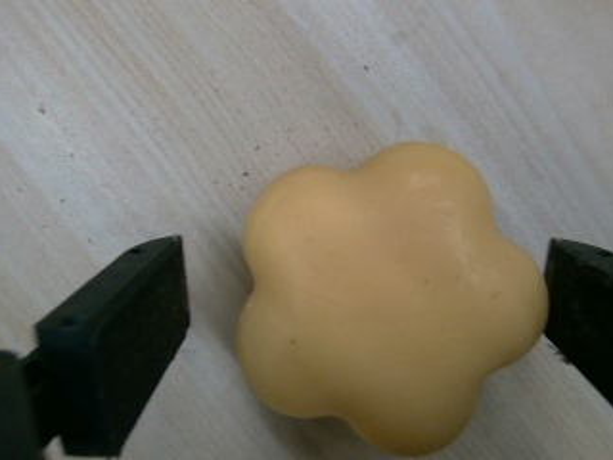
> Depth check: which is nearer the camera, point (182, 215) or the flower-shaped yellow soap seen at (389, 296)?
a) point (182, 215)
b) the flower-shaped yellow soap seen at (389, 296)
b) the flower-shaped yellow soap seen at (389, 296)
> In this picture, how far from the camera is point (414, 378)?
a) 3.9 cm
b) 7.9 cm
b) 7.9 cm
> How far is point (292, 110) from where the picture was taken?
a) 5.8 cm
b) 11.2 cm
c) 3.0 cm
b) 11.2 cm
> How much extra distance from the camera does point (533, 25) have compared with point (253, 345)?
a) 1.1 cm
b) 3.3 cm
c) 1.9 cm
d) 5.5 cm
b) 3.3 cm
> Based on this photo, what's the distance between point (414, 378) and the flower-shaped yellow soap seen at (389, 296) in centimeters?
1.8 cm.
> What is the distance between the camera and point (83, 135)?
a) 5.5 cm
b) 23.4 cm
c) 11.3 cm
c) 11.3 cm
